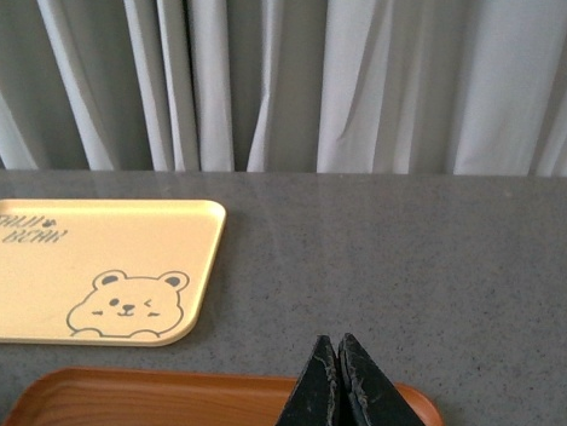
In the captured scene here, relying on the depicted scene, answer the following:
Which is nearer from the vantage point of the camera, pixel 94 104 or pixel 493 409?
pixel 493 409

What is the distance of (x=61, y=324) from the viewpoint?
1.393 feet

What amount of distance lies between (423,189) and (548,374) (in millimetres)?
300

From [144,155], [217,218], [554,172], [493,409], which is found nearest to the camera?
[493,409]

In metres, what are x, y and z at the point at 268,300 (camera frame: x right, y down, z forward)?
(-0.013, 0.081, 0.442)

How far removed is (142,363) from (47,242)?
0.228m

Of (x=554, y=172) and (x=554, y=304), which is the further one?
(x=554, y=172)

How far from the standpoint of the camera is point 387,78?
55.5 cm

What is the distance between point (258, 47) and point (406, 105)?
0.191 meters

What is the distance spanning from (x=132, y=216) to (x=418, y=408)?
39.4 cm

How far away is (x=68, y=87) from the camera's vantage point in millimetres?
628

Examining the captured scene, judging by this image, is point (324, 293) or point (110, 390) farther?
point (324, 293)

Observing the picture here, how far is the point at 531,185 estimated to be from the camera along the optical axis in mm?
614

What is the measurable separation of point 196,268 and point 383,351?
20.6cm

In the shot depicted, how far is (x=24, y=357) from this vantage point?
0.396 meters

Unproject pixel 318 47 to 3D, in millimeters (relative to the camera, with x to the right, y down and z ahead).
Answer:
(41, -194, 577)

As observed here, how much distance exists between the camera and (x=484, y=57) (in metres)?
0.546

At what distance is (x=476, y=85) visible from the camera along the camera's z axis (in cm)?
56.5

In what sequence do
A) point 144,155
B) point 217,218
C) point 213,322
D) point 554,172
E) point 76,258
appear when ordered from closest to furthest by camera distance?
point 213,322
point 76,258
point 217,218
point 554,172
point 144,155

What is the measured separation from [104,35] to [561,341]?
0.598 meters

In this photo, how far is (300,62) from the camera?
1.918ft

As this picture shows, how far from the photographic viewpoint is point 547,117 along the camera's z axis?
57.3cm

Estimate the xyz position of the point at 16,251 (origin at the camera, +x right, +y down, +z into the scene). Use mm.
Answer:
(-289, 42, 524)
